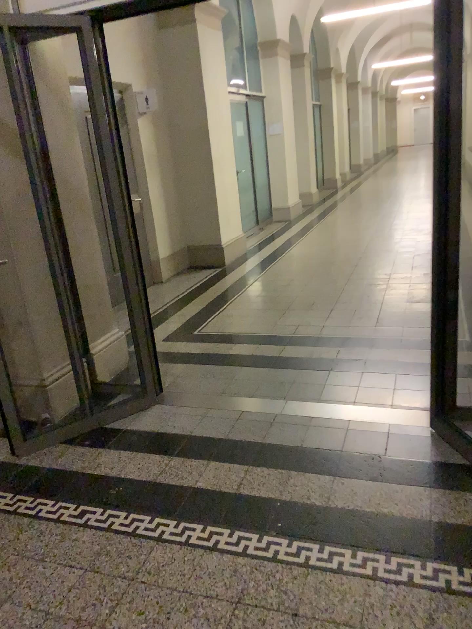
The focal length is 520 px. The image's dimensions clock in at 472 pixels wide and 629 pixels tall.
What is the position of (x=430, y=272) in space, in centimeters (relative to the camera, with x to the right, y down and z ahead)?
(88, -16, 237)

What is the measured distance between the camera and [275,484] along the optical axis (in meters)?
2.31

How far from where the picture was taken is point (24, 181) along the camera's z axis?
2832mm

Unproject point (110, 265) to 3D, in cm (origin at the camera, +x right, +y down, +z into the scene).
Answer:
(-85, -29, 358)

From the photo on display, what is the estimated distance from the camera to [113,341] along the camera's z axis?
363cm

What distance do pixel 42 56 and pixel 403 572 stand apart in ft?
10.5

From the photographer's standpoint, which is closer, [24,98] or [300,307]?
[24,98]

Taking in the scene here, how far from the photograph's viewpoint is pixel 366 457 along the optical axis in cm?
243

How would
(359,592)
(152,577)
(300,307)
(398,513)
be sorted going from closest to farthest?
(359,592) < (152,577) < (398,513) < (300,307)

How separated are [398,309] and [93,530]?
2.93 metres

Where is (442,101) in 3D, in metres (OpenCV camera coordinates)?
(0.86, -0.86, 2.17)

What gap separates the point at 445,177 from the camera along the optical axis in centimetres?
227

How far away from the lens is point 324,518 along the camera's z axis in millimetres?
2076

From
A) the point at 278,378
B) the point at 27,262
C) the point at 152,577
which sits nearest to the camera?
the point at 152,577

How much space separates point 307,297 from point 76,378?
7.77 ft

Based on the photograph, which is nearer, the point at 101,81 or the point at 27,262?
the point at 101,81

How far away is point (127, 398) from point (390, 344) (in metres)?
1.80

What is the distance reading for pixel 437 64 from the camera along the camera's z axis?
85.2 inches

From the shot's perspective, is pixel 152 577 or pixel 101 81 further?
pixel 101 81

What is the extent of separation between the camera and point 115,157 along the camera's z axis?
2766 mm

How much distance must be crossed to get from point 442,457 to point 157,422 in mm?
1493

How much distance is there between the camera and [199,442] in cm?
270

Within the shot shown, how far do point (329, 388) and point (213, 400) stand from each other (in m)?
0.70
